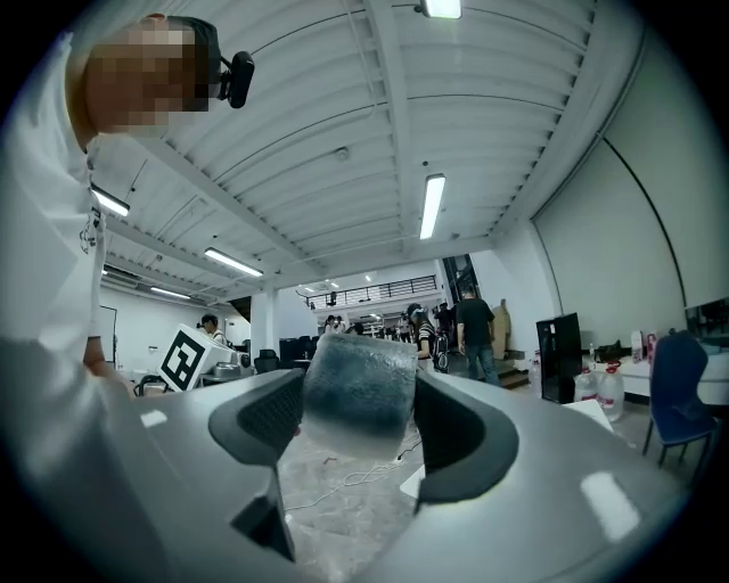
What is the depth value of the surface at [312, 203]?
2.1 m.
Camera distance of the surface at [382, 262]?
3.7 m.
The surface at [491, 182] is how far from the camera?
1.8 m.
